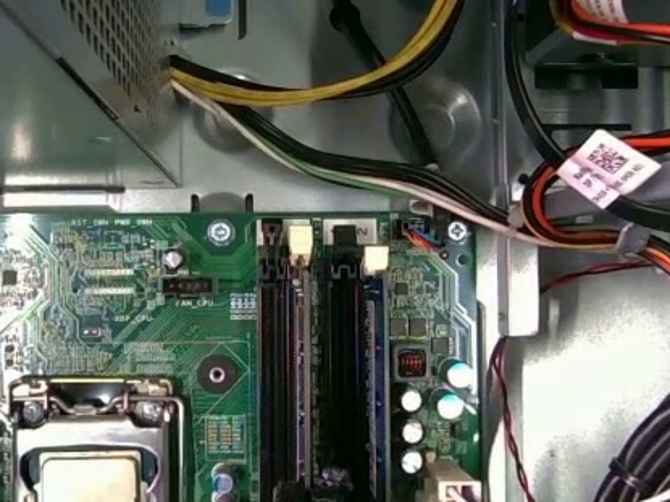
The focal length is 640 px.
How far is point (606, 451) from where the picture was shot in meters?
0.22

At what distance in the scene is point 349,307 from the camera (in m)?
0.19

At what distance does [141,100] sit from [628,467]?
14.5cm

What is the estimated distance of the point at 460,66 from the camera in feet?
0.71

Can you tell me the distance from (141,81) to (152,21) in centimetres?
2.5

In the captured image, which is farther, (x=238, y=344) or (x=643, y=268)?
(x=643, y=268)

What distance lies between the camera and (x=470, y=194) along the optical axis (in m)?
0.20

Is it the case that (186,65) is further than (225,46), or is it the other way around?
(225,46)

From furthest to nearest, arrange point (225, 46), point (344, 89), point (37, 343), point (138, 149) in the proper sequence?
point (225, 46), point (37, 343), point (344, 89), point (138, 149)

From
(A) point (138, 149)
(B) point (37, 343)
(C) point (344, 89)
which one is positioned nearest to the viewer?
(A) point (138, 149)

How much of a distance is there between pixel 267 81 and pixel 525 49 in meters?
0.08

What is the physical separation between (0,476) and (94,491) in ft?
0.10

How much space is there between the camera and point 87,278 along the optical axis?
19.0cm

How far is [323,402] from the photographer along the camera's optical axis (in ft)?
0.62

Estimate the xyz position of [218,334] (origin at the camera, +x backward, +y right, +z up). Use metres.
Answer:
(-0.194, -0.036, -0.026)

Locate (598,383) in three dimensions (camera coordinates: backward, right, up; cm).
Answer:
(-22.4, 8.8, -4.5)

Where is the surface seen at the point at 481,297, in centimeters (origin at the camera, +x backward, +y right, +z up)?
(-21.2, 4.7, -1.5)

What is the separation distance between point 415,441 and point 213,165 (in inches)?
4.15

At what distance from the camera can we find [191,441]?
192 mm

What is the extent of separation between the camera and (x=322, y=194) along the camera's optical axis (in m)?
0.21

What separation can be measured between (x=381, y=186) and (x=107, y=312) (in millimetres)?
93

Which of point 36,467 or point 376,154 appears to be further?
point 376,154

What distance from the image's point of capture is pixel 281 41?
211mm
